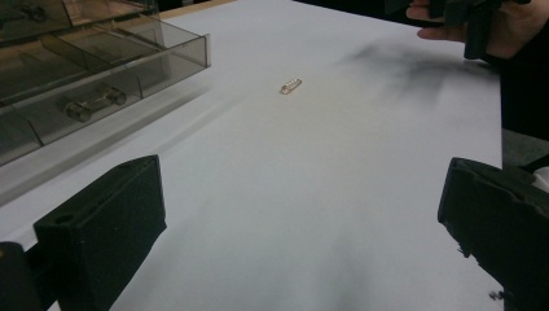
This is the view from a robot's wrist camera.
I need to know which is nearer the camera, the spot at pixel (330,49) or the spot at pixel (312,298). Tell me briefly.
=> The spot at pixel (312,298), by the look of it.
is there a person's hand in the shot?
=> Yes, part of a hand is visible at the top right.
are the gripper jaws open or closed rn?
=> The jaws are open, with a wide gap between them.
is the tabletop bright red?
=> no, it's white
For my depth test, please say which of the small gold pin seen at (290,84) and the spot at pixel (378,290) is the farther object. Tell me briefly.
=> Looks like the small gold pin seen at (290,84).
